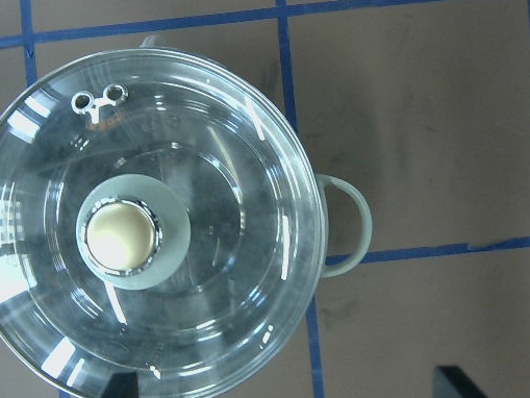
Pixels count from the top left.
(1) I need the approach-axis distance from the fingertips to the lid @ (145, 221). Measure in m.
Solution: 0.110 meters or so.
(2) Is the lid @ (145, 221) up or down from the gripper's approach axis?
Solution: Move up.
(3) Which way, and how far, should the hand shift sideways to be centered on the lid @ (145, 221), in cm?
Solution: Looks like 6.8 centimeters left.
